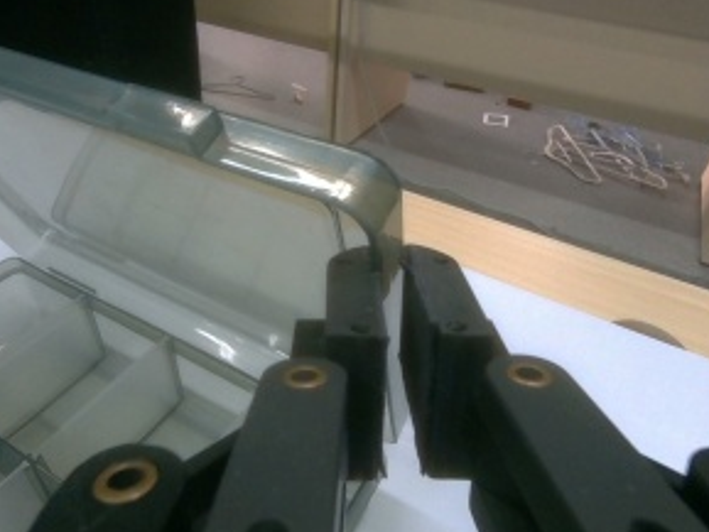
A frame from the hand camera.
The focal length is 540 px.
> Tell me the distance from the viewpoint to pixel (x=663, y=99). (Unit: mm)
About 1341 millimetres from the camera.
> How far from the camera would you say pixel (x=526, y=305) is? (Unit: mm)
Approximately 307 millimetres.
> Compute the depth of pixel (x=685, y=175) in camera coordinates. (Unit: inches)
74.0 inches.
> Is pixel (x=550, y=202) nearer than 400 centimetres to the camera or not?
yes
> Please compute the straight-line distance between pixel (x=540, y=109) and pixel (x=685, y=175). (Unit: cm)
I get 64.1 centimetres.
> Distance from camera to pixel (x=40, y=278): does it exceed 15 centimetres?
yes
